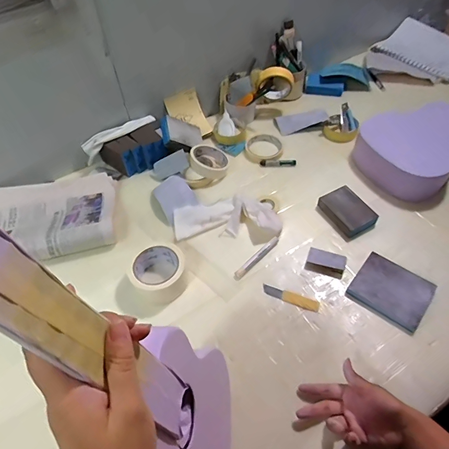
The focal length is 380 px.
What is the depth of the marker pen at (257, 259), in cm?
69.6
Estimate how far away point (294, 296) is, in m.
0.648
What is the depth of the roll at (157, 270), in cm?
67.0
